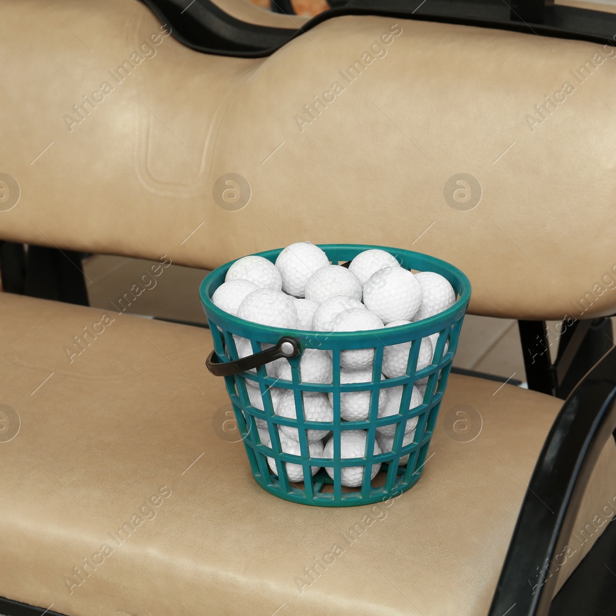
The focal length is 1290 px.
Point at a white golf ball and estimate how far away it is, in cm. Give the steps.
Pixel: (294, 451)
Endpoints: (261, 443), (319, 467)
Size in pixels = √((319 − 261)² + (467 − 443)²) = 63 px
Real size ≈ 4.9 cm
Distance = focal length × real size / size in pixels = 1290 × 4.9 / 63 = 100.3 cm
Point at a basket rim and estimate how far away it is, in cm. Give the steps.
Pixel: (338, 336)
Endpoints: (204, 309), (467, 303)
Size in pixels = √((467 − 204)² + (309 − 303)²) = 263 px
Real size ≈ 19.3 cm
Distance = focal length × real size / size in pixels = 1290 × 19.3 / 263 = 94.7 cm
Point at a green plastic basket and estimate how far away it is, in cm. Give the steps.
Pixel: (338, 343)
Endpoints: (239, 429), (458, 340)
Size in pixels = √((458 − 239)² + (429 − 340)²) = 236 px
Real size ≈ 18.2 cm
Distance = focal length × real size / size in pixels = 1290 × 18.2 / 236 = 99.5 cm
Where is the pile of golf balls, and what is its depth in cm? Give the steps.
Pixel: (336, 310)
Endpoints: (315, 246), (359, 484)
Size in pixels = √((359 − 315)² + (484 − 246)²) = 242 px
Real size ≈ 18.5 cm
Distance = focal length × real size / size in pixels = 1290 × 18.5 / 242 = 98.6 cm
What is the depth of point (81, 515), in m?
1.03
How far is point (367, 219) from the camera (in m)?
1.33
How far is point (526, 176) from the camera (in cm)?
124.3
